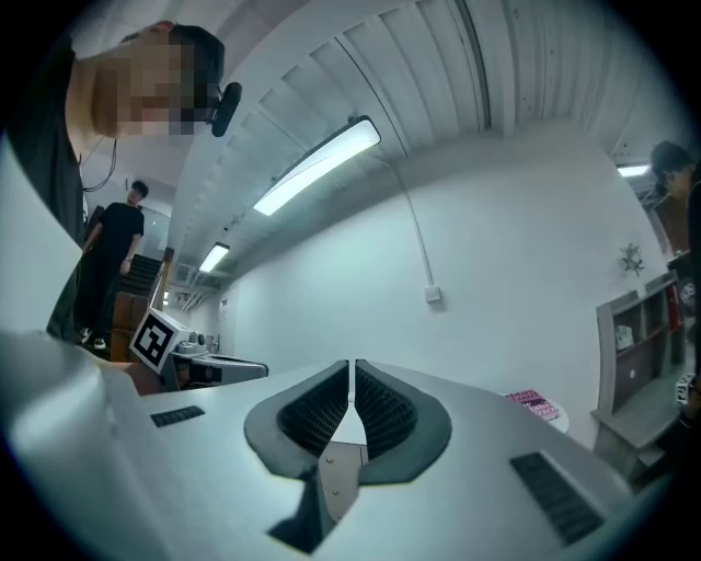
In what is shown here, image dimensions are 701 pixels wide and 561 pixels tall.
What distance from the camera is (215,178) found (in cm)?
122.3

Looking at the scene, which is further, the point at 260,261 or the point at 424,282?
the point at 260,261

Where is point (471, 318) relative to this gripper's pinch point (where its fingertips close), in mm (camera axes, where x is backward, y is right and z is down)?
(-706, 692, 164)

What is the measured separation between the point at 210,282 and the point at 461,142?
16.328 feet

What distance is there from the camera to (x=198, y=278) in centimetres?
288.8

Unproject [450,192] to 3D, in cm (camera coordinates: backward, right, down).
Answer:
(-101.4, 72.1, -63.9)

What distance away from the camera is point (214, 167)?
43.75 inches

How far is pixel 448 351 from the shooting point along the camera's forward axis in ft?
2.762

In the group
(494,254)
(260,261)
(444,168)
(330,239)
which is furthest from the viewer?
(260,261)

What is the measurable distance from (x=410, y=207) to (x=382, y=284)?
24.78 inches

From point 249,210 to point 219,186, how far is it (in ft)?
1.546

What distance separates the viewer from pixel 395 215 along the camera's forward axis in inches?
48.46

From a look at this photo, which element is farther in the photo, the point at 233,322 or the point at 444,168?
the point at 233,322

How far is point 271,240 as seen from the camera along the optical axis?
227.0cm

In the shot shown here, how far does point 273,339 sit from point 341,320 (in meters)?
1.002

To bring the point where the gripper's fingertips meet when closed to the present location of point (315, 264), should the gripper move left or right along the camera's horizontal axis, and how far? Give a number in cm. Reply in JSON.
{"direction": "left", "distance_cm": 34.1}

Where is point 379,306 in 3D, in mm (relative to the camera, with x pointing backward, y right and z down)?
(-1151, 199, 184)

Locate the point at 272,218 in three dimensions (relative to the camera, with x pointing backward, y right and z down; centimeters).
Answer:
(-197.0, -103.3, -80.6)

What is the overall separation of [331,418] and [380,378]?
3.9 cm

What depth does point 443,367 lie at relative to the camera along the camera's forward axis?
2.733 feet

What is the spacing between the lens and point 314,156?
928mm

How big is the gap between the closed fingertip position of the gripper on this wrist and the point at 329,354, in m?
1.325

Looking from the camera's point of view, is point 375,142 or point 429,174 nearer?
point 375,142

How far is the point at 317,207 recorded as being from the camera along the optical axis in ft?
5.965

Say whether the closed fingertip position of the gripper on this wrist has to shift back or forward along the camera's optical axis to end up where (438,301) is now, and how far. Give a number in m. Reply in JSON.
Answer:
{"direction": "forward", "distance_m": 0.831}

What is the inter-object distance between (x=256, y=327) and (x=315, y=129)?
7.514ft

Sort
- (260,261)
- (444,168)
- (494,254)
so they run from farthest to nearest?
1. (260,261)
2. (444,168)
3. (494,254)
